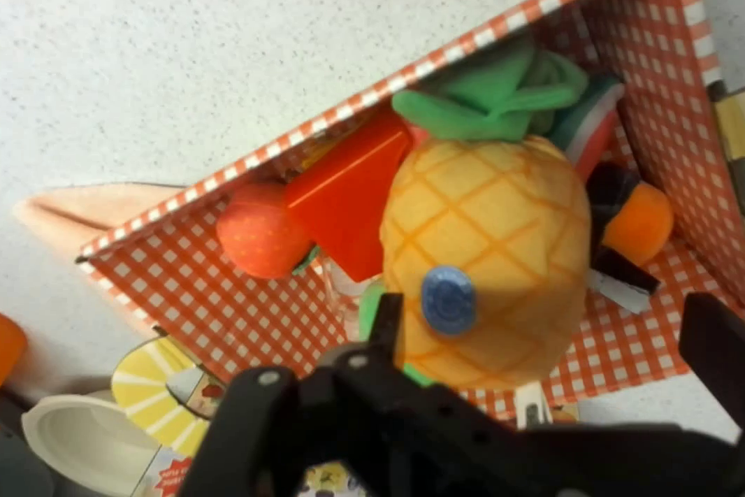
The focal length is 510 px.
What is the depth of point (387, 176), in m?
0.236
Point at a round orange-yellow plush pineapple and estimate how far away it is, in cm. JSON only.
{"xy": [485, 219], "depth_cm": 16.8}
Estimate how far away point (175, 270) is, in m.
0.266
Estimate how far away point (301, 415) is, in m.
0.110
